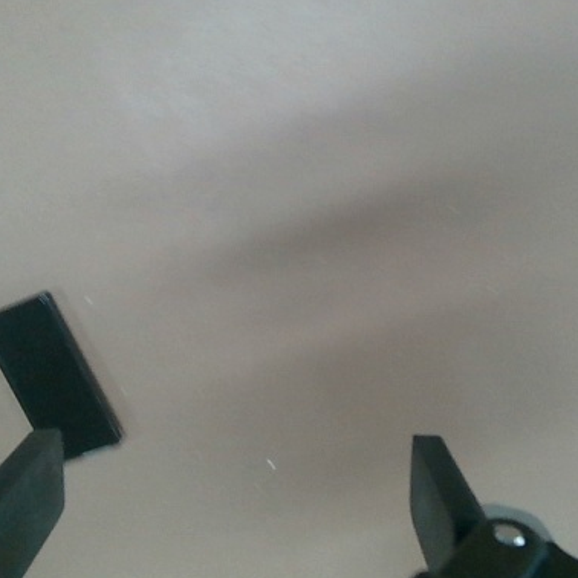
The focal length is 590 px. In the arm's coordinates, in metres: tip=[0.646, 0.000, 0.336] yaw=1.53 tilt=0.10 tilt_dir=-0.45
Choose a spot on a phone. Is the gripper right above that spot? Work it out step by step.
Phone: pixel (28, 337)
Where the gripper would land: (281, 220)
Error right in the image ≈ -0.226 m
Error up in the image ≈ -0.105 m
Image right, in the arm's axes = (cos(yaw), sin(yaw)) = (cos(1.53), sin(1.53)) = (0.041, 0.999)
Image up, in the arm's axes = (-sin(yaw), cos(yaw)) = (-0.999, 0.041)
Move = error right × image right + error up × image up = -0.226 × (0.041, 0.999) + (-0.105) × (-0.999, 0.041) = (0.096, -0.230) m
Target = tip + move = (0.646, 0.000) + (0.096, -0.230) = (0.742, -0.230) m
Length of the move = √(0.096² + (-0.230)²) = 0.249 m
Lined up (within 0.02 m)? 0.249 ≥ 0.02, so no
